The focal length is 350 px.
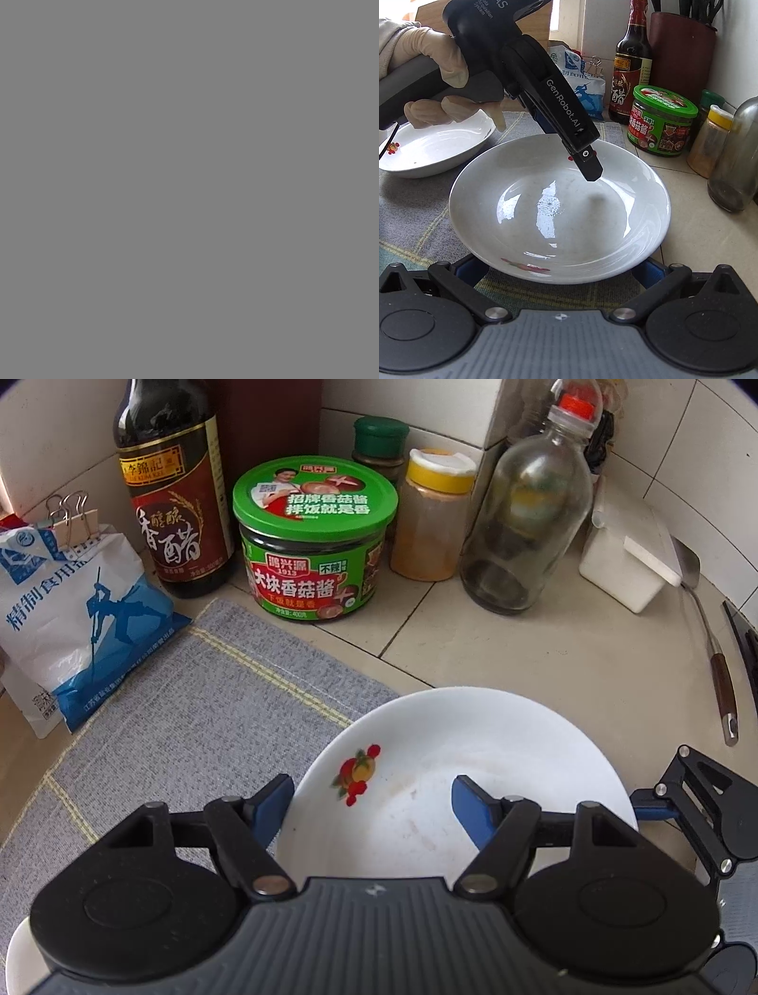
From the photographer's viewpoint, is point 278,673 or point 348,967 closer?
point 348,967

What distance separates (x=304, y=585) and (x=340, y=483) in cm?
7.3

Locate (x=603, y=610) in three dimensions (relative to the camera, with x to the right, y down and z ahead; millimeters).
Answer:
(227, -87, 291)

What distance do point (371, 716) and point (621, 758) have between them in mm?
187

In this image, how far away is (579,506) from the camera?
17.6 cm

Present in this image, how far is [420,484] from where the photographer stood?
0.210 m

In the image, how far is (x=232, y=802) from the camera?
0.099m

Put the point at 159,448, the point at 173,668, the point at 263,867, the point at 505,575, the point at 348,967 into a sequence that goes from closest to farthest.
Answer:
the point at 348,967 < the point at 263,867 < the point at 159,448 < the point at 173,668 < the point at 505,575

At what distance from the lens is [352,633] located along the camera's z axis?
23.3cm

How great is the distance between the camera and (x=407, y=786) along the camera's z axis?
173 millimetres

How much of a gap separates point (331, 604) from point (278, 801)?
138 millimetres

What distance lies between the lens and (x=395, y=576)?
27.0 centimetres

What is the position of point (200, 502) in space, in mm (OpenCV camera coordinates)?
(-110, -122, 177)

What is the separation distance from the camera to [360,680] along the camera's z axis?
21.1 cm

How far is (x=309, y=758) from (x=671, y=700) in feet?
1.044

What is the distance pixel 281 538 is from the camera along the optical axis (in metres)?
0.173

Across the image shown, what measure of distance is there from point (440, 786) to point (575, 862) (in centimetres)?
11.4

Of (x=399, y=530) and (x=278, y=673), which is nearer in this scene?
(x=278, y=673)

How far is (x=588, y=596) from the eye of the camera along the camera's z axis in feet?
0.974

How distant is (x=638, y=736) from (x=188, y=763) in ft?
1.016

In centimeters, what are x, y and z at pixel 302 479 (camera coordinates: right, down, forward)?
(-4.6, -13.9, 19.2)

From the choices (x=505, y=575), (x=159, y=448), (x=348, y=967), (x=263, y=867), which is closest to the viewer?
(x=348, y=967)

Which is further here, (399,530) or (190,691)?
(399,530)
